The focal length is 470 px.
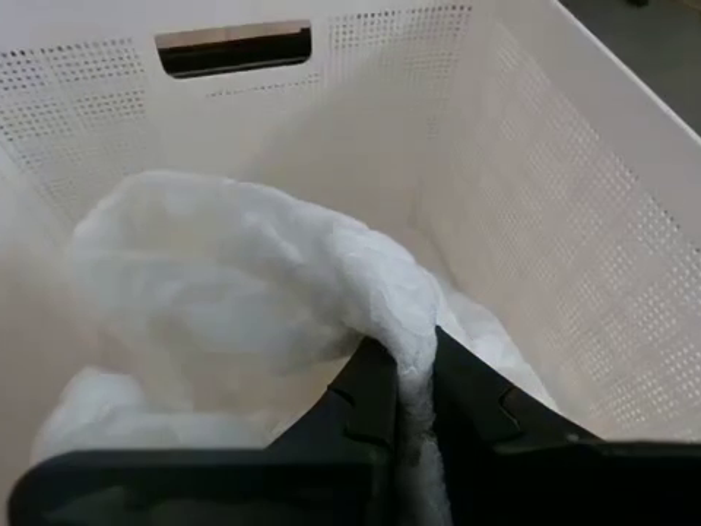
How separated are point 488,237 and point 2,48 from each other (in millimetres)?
280

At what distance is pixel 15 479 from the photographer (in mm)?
214

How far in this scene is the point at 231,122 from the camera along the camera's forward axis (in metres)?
0.285

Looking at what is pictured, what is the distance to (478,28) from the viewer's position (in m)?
0.271

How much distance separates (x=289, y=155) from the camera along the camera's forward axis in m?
0.317

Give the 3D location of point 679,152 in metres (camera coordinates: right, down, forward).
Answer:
(0.119, -0.040, 0.165)

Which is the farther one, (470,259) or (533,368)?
(470,259)

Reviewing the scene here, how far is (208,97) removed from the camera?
0.883ft

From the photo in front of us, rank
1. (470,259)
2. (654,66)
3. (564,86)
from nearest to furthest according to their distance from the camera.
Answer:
(564,86), (470,259), (654,66)

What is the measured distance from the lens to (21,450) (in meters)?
0.224

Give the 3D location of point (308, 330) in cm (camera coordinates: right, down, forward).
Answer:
(-1.0, 1.7, 11.8)

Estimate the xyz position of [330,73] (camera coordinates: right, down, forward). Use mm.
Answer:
(-12, -113, 281)

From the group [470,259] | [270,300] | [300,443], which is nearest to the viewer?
[300,443]

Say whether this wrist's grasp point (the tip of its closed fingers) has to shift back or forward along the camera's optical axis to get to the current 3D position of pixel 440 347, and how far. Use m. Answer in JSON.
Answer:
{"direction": "back", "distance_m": 0.019}

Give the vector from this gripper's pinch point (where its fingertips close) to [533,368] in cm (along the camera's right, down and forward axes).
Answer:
(9.8, 4.6, 17.6)

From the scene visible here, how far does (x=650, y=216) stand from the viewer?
0.605 feet

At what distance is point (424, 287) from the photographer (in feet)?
0.335

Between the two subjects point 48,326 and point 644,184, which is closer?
point 644,184

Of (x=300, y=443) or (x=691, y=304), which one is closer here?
(x=300, y=443)

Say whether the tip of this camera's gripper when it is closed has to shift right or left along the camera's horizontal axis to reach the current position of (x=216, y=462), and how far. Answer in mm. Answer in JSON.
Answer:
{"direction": "left", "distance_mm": 24}

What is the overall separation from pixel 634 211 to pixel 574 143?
1.77 inches

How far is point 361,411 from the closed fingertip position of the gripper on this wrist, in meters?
0.045

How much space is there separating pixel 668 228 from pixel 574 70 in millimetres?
83

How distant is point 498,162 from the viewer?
0.283 metres

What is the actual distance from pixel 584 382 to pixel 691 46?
8.924 feet

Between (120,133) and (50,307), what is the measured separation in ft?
0.361

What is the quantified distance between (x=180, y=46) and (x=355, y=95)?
0.342 feet
